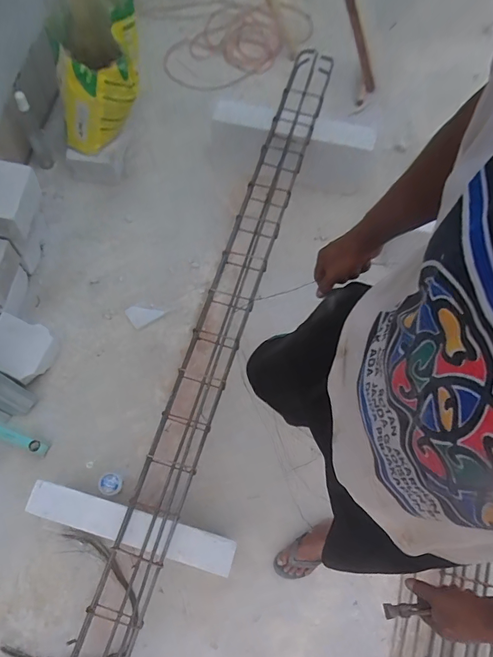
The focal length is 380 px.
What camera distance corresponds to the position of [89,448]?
1.301m

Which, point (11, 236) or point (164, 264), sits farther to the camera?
point (164, 264)

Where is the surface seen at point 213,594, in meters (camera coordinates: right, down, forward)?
(-0.107, 0.891, 1.101)

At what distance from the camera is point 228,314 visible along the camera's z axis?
132.8 cm

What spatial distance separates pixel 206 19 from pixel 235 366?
6.074 feet

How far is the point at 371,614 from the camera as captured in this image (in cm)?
111.7

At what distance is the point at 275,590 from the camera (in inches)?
44.75

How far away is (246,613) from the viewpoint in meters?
1.094

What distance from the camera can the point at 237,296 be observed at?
53.11 inches

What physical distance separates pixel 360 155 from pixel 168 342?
1178 mm

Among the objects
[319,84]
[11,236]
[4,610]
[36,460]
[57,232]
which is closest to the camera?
[4,610]

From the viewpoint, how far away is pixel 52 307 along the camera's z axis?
4.995ft

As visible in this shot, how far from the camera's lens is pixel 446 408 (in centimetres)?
29.8

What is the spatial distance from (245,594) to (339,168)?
1752 mm

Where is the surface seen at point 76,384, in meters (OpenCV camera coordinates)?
(-0.674, 0.227, 1.422)

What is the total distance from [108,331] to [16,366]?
376mm

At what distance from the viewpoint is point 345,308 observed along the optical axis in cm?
66.3

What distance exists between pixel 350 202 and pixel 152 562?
5.828 feet

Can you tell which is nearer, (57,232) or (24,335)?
(24,335)

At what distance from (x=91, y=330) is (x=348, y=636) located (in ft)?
4.741

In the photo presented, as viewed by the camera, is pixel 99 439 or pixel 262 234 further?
pixel 262 234

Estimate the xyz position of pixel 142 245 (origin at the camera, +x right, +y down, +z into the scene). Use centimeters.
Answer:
(-48.5, -34.1, 181.9)

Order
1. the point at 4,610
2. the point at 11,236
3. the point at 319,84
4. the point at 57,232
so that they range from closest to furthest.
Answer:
the point at 4,610 → the point at 11,236 → the point at 57,232 → the point at 319,84
